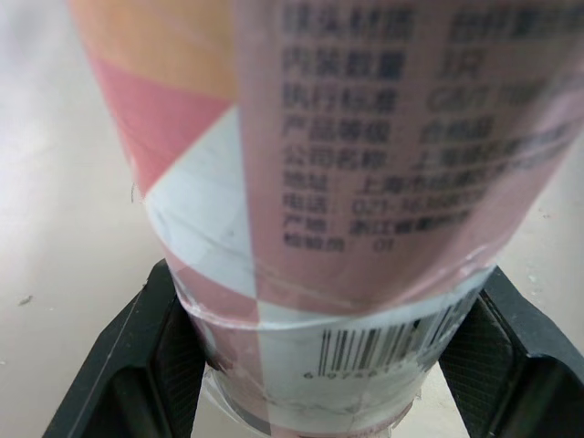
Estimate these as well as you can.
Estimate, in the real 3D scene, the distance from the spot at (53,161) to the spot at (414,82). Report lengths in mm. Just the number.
150
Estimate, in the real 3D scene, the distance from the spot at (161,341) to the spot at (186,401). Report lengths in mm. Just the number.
17
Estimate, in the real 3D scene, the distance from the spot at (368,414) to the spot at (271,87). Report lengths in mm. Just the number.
61
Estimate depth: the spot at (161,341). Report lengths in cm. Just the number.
6.0
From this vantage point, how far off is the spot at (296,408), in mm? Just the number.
63
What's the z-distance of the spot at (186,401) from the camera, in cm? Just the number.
6.8
